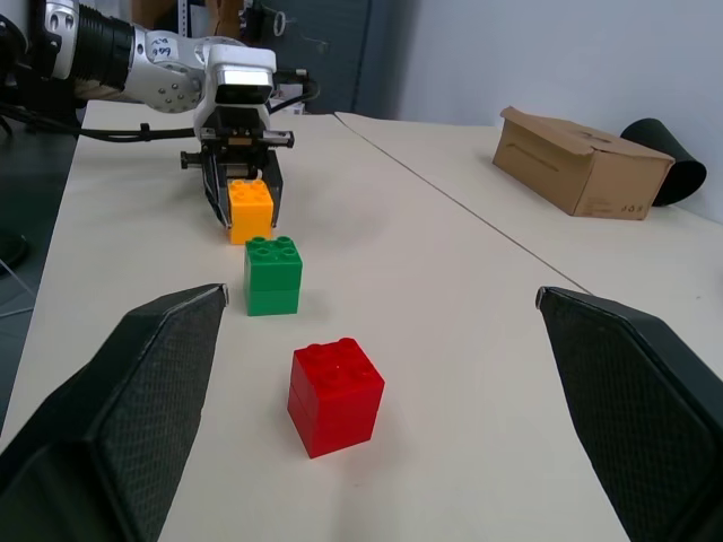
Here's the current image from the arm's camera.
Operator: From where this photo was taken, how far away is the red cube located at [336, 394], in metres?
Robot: 0.183 m.
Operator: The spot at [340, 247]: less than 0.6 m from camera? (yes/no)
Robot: Yes.
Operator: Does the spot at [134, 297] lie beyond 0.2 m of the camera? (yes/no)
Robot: Yes.
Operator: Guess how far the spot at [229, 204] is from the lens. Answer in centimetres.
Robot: 33.2 cm.
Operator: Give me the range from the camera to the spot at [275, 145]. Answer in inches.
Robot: 14.7 in.
